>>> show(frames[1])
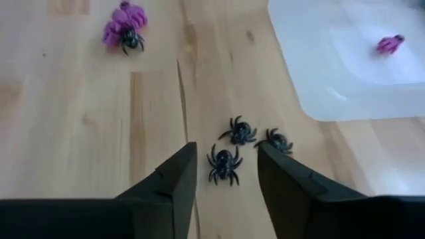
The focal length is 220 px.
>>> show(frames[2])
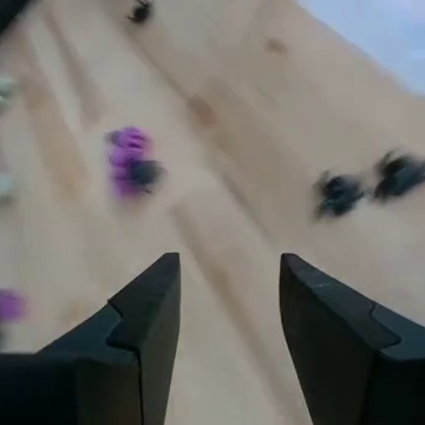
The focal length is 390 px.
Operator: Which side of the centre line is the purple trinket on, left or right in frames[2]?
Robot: Left
